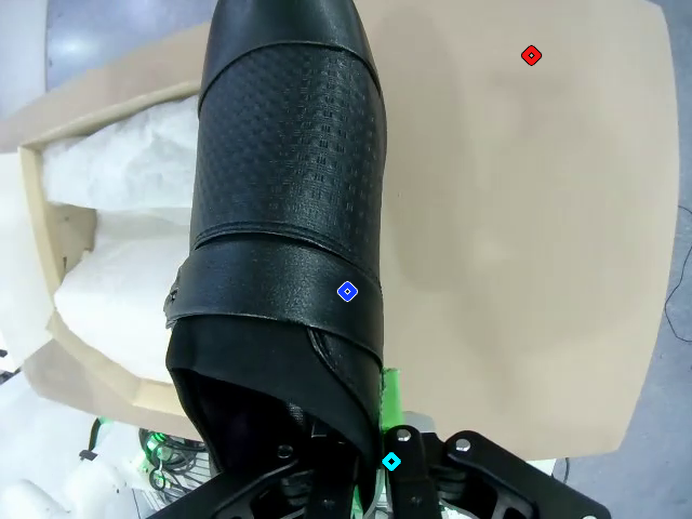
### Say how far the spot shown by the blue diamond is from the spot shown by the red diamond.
Close to 308 mm.

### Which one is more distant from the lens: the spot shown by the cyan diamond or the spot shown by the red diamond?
The spot shown by the red diamond sits farther back.

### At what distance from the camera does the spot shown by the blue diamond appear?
It's roughly 99 mm from the lens.

